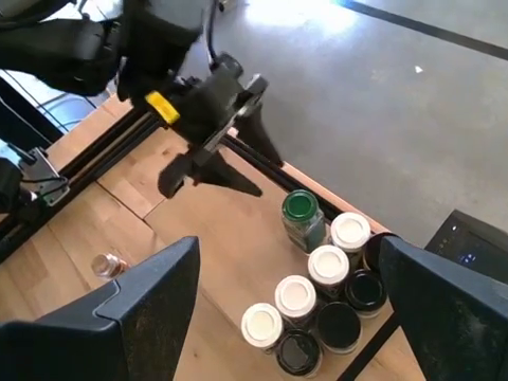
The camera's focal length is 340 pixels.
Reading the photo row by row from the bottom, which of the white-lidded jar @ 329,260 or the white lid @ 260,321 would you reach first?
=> the white lid
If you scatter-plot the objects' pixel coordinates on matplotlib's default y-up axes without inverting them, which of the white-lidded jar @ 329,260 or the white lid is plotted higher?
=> the white lid
